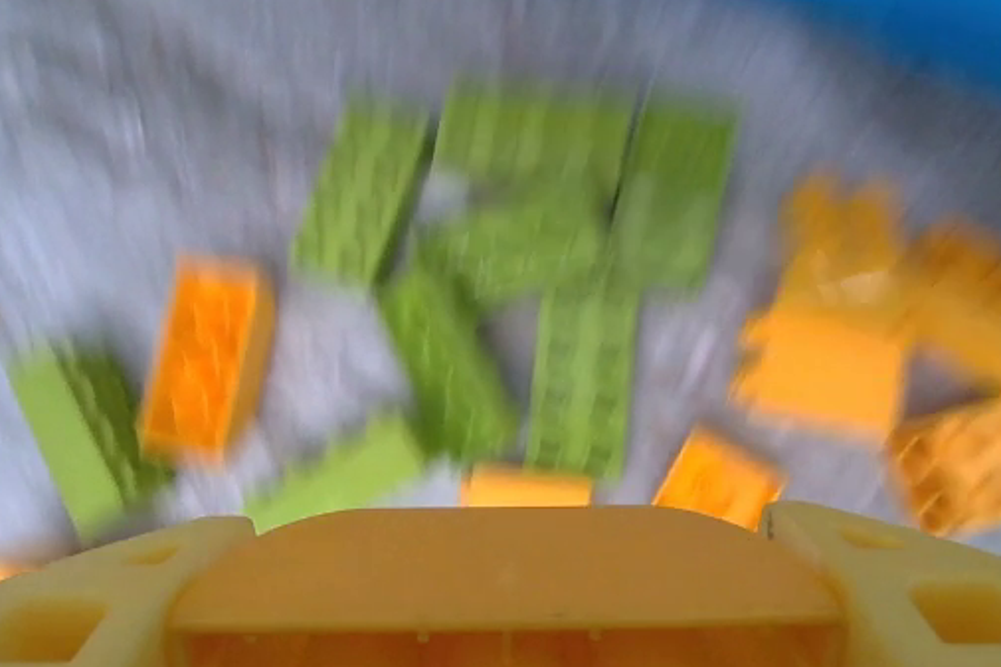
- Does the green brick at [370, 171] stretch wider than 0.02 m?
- yes
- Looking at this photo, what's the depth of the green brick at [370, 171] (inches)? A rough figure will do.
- ~10 in
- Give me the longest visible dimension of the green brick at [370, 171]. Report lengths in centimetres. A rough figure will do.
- ~6 cm
